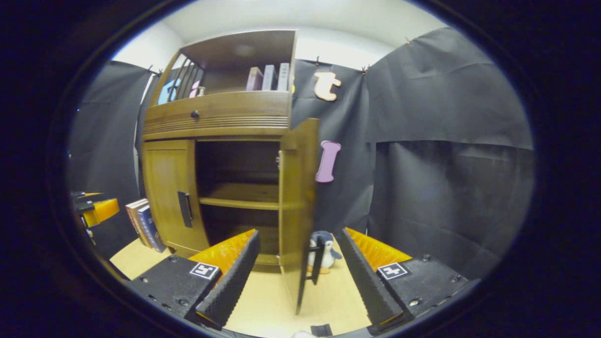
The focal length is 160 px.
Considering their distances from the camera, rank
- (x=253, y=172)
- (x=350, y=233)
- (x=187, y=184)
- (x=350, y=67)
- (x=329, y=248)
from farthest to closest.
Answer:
1. (x=350, y=67)
2. (x=253, y=172)
3. (x=329, y=248)
4. (x=187, y=184)
5. (x=350, y=233)

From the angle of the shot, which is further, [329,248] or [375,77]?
[375,77]

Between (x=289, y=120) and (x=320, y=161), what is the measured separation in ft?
2.03

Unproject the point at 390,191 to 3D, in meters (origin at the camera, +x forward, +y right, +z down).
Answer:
(0.798, 0.530, 0.146)

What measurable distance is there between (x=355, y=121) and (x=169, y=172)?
44.05 inches

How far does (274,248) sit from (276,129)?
52.0 centimetres

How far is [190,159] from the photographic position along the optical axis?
39.2 cm

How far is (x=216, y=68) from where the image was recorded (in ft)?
2.04

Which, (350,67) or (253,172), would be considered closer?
(253,172)

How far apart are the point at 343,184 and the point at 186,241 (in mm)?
987

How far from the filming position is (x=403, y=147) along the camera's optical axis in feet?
2.24

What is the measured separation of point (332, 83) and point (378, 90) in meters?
0.34

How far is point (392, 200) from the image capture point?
76.4 centimetres

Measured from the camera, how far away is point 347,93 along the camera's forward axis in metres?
0.99

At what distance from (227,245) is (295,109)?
97.2cm

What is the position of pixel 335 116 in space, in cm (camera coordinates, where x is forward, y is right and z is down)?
(98.7, 23.9, -40.2)

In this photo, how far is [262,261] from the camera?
47.4 centimetres

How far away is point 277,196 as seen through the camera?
0.51 metres

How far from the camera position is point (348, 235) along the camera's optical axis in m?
0.13

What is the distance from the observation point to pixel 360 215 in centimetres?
104.6

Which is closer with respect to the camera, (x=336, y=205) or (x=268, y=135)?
(x=268, y=135)

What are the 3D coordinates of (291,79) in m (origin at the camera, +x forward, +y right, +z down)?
(0.403, -0.027, -0.312)

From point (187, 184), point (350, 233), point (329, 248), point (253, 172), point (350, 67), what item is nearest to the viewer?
point (350, 233)
